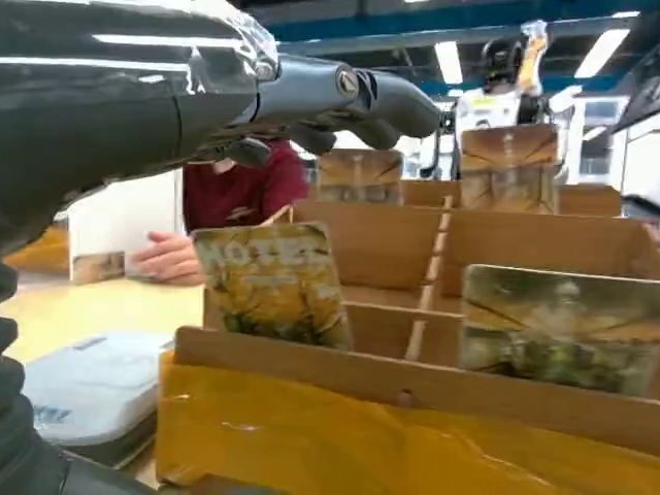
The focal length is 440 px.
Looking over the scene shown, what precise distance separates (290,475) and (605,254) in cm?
21.3

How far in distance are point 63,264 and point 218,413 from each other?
519 millimetres

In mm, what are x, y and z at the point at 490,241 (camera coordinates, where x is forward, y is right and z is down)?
(277, 100, -3)

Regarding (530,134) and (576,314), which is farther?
(530,134)

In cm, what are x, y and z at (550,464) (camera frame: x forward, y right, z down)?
(14.5, 7.3, 7.2)

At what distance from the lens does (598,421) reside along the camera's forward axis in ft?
0.469

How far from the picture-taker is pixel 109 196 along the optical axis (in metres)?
0.580

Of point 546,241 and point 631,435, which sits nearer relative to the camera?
point 631,435

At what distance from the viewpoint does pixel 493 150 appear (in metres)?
0.295

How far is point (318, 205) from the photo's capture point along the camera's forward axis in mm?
307

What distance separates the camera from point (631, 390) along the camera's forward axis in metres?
0.146

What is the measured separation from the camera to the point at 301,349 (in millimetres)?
177

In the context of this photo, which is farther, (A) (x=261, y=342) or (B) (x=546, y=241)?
(B) (x=546, y=241)

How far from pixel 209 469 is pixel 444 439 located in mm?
102

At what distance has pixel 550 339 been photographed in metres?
0.146

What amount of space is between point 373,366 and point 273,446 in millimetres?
55

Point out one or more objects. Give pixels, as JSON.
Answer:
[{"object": "sensor", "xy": [94, 382]}]

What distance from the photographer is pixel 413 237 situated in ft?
0.953
